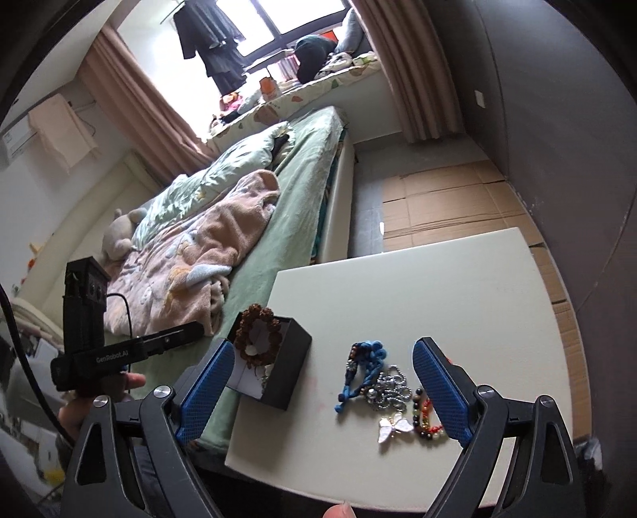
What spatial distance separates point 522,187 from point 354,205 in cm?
89.3

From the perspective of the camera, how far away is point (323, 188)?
2.787 feet

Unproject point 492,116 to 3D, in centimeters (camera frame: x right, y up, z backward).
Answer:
(83.2, 77.1, -79.5)

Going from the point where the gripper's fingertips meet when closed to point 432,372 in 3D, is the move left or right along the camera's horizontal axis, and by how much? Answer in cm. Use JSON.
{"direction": "right", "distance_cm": 4.4}

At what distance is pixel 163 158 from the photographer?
1.749m

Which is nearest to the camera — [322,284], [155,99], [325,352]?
[325,352]

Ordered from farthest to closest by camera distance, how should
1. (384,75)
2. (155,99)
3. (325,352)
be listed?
(155,99) > (384,75) > (325,352)

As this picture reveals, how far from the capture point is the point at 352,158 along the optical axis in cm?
139.8

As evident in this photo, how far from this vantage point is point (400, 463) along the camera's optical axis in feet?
0.635

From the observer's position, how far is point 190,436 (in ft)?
0.203

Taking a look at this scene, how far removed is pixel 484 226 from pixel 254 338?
3.180 ft

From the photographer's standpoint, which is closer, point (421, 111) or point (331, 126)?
point (331, 126)

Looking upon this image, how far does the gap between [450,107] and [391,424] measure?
172.9 centimetres

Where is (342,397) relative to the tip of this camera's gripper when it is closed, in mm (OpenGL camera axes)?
(23, -109, -135)

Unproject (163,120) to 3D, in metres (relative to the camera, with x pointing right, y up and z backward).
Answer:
(-1.327, 1.284, -1.435)

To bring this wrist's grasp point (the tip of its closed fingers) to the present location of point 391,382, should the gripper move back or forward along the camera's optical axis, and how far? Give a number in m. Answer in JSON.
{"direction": "forward", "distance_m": 0.130}

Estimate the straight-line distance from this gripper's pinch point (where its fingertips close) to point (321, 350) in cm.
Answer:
21.5

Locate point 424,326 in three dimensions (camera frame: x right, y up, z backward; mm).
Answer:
(129, -66, -288)

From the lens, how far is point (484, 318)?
0.823 feet

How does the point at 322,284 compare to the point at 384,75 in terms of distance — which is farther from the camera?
the point at 384,75

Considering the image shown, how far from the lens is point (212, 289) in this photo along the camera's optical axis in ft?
1.566

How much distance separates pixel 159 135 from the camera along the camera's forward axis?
1.533 m

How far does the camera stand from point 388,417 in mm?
235

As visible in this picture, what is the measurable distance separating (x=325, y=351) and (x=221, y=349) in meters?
0.246

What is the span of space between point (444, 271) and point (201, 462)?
1.662ft

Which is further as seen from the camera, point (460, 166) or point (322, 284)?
point (460, 166)

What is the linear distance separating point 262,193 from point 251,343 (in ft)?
1.607
